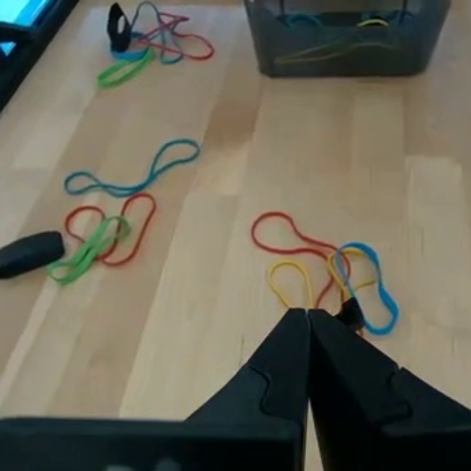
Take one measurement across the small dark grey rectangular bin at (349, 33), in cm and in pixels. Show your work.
True size: about 17.8 cm
Opposite edges: (252, 39), (437, 39)
Size in the image = 437 - 252 = 185 px
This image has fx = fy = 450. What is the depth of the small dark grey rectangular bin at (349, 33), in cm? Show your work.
Distance from the camera = focal length * true size / size in the image = 450 * 17.8 / 185 = 43.3 cm
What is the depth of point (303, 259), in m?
0.344
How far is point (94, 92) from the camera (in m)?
0.490
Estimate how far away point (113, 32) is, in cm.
52.2
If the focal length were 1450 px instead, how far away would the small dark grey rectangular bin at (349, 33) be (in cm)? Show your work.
Distance from the camera = focal length * true size / size in the image = 1450 * 17.8 / 185 = 139.5 cm
